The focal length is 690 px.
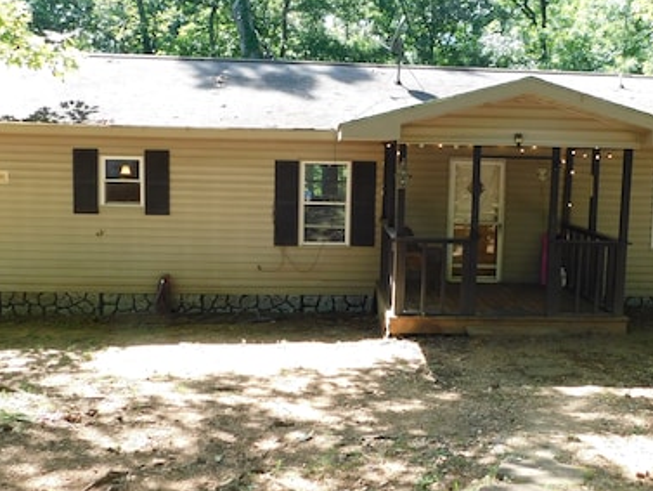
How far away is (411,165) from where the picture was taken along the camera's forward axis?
10.2 metres

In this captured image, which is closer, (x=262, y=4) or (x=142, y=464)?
(x=142, y=464)

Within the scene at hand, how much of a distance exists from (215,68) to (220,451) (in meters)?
8.92

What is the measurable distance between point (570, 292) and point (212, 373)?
554cm

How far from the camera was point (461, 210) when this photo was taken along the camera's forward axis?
10.2 meters

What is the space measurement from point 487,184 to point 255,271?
3.72 meters

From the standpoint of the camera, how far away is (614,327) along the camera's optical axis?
8.66m

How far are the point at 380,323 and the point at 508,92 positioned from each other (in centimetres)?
360

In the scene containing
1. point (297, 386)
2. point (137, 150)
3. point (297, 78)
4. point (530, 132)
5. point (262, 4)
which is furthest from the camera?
point (262, 4)

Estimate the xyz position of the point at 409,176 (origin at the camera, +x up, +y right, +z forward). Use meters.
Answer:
(1.04, 1.25, 10.18)

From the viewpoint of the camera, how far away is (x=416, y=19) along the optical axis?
25.0 meters

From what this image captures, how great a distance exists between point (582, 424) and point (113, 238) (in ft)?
24.0

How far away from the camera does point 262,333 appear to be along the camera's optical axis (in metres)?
9.21

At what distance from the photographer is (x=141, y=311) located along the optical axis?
10350 mm

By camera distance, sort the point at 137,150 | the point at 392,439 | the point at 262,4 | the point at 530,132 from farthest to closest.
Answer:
the point at 262,4 → the point at 137,150 → the point at 530,132 → the point at 392,439

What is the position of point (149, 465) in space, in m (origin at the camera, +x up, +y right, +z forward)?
(-1.37, -1.09, 4.48)

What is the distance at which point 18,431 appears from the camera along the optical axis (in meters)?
4.88

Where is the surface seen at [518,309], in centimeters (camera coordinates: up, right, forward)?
(-84, 252, 887)

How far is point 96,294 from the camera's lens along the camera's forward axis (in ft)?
34.1

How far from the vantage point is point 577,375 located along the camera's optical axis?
7.04m

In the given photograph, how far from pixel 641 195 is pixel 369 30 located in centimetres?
1818

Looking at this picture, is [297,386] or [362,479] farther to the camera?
[297,386]

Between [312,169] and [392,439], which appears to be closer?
[392,439]
